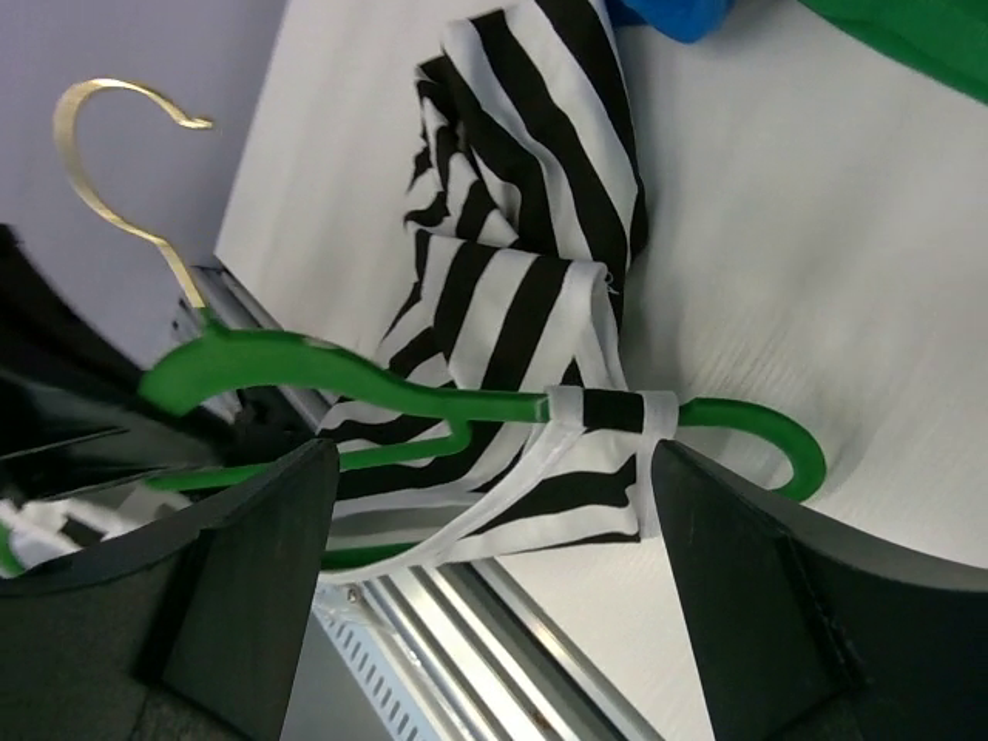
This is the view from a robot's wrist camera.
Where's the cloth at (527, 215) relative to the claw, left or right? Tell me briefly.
Right, judging by the image.

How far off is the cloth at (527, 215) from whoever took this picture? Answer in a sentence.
I'd say 309 mm.

